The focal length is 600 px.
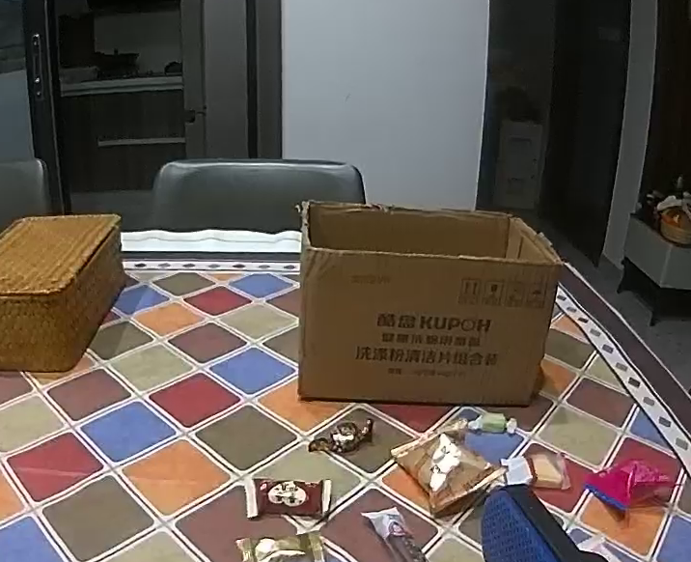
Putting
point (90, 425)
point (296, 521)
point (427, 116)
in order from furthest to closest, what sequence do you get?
1. point (427, 116)
2. point (90, 425)
3. point (296, 521)

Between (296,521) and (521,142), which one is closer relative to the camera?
(296,521)

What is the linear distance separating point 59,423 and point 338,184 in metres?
0.65

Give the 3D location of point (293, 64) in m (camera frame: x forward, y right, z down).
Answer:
(1.553, -0.125, -0.595)

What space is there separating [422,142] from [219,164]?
834mm

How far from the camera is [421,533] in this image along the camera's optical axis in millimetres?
400

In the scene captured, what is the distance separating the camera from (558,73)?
3.39 meters

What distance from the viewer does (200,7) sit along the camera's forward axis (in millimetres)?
1676

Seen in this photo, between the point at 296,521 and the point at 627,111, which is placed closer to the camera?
the point at 296,521

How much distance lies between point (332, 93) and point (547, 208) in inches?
98.89

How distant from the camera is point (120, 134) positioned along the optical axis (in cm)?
340.1

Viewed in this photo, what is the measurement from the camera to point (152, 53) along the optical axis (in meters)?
3.50

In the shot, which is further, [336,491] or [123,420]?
[123,420]

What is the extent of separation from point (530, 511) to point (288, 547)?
30.3cm

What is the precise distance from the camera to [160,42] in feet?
11.39

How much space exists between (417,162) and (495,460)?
4.306 feet

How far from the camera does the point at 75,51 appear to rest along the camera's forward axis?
3.49 metres

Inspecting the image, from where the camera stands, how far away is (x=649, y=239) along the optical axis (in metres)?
2.40

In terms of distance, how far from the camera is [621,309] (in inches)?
98.76

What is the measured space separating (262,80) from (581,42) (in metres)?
2.44

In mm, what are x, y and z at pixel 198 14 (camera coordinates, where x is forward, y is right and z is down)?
(1691, -429, -845)

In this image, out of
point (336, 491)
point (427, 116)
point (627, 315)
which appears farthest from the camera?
point (627, 315)

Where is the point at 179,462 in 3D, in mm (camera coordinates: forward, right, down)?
(448, -131, 146)
